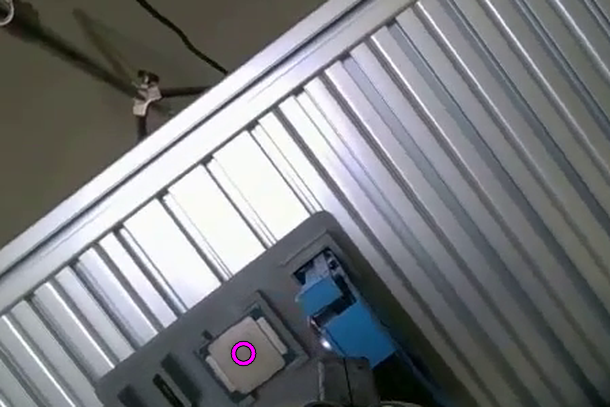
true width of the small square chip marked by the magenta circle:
42 mm
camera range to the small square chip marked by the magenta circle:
356 mm
